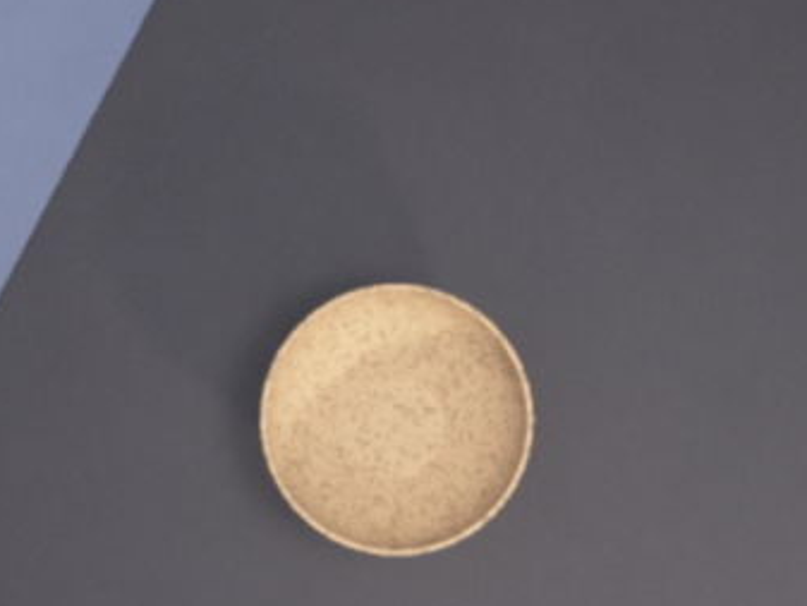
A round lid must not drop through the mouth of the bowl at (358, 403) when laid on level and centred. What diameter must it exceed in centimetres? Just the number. 14.9
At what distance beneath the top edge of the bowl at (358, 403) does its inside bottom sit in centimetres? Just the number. 5.8
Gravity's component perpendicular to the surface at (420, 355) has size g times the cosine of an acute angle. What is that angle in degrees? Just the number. 36
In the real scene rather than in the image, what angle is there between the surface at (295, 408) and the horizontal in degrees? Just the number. 48
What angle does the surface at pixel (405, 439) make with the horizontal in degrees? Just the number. 0
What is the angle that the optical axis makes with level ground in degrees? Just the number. 80
